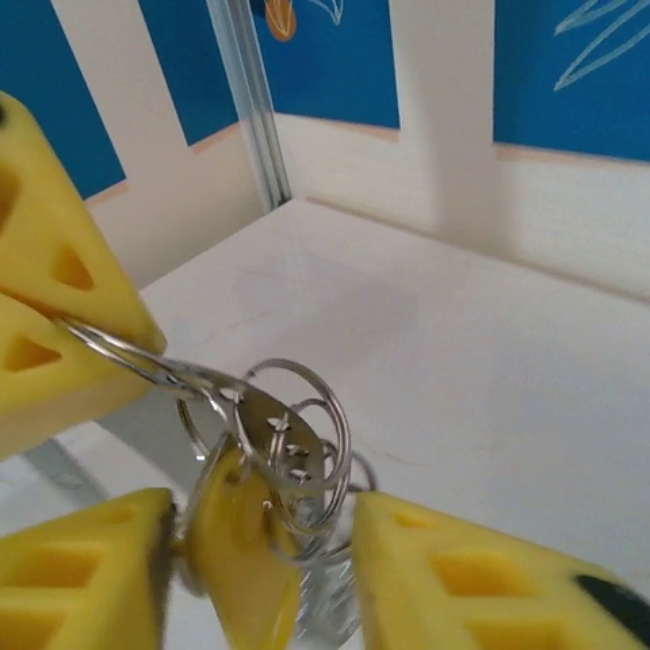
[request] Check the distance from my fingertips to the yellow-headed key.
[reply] 0.010 m
